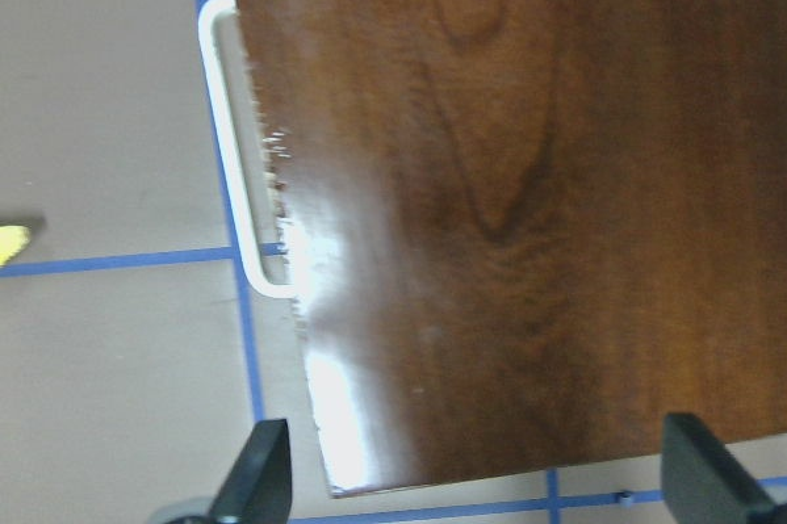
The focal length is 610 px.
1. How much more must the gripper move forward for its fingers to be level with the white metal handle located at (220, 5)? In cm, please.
31.4 cm from the fingertips.
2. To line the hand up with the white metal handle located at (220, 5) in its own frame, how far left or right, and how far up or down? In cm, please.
The gripper should go 16.7 cm to the left and 17.6 cm up.
